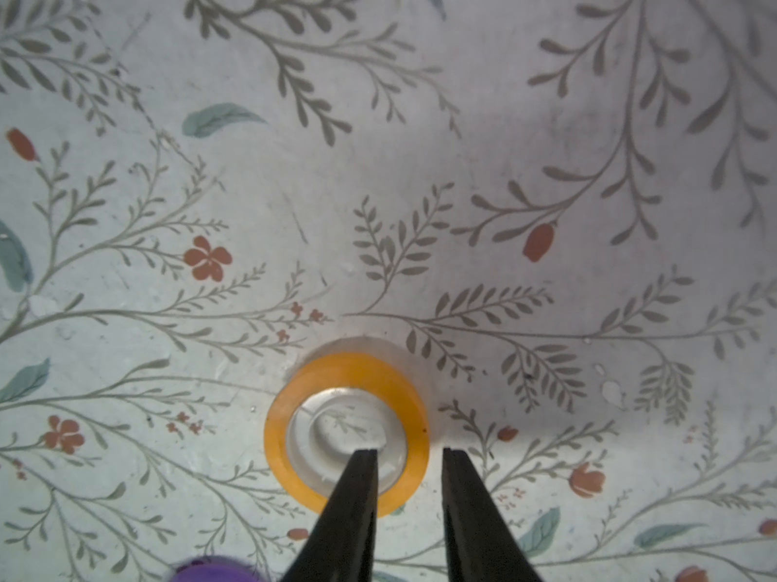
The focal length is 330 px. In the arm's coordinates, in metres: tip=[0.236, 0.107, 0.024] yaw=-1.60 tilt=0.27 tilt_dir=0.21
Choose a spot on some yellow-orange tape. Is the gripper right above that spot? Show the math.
Yellow-orange tape: pixel (342, 370)
Spot straight below the gripper: (412, 442)
Error right in the picture: about -0.023 m
Error up in the picture: about 0.022 m
Picture right, in the arm's axes = (cos(yaw), sin(yaw)) = (cos(-1.60), sin(-1.60)) = (-0.029, -1.000)
Picture up, in the arm's axes = (-sin(yaw), cos(yaw)) = (1.000, -0.029)
Move = error right * picture right + error up * picture up = -0.023 * (-0.029, -1.000) + 0.022 * (1.000, -0.029) = (0.023, 0.022) m
Goal = tip + move = (0.236, 0.107) + (0.023, 0.022) = (0.259, 0.129) m
Length of the move = sqrt(0.023^2 + 0.022^2) = 0.032 m
Lined up (within 0.02 m)? 0.032 >= 0.02, so no
